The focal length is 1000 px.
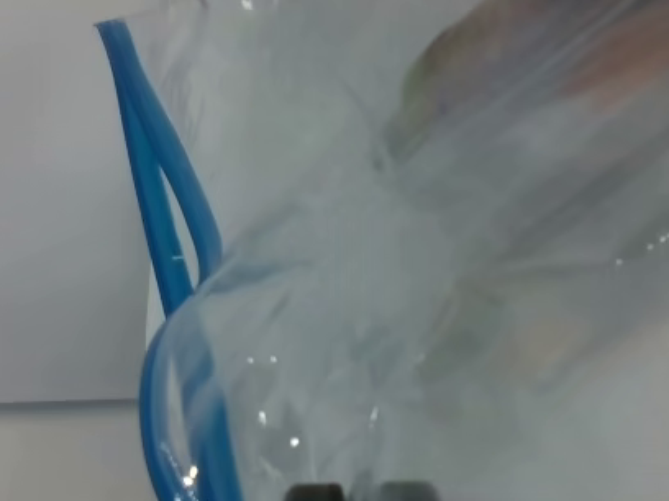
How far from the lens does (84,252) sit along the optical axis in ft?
2.859

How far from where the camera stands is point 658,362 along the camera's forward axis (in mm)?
280

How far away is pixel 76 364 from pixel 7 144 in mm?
217

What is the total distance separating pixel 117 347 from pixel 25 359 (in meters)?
0.081

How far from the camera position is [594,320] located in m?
0.294

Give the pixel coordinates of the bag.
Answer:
(541,331)

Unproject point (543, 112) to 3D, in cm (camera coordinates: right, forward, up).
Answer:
(6.7, 32.2, 4.4)

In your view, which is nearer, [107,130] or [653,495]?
[653,495]

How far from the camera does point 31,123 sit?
81.1cm

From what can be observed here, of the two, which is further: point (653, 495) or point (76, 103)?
point (76, 103)

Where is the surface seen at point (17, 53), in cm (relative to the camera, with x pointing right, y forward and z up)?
(-24.5, 78.5, 15.2)

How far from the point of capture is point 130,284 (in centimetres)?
89.5

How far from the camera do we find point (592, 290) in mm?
299

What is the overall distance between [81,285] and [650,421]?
0.683m

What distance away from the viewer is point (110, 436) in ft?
4.574

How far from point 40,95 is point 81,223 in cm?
11.5

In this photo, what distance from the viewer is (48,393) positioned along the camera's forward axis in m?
0.921
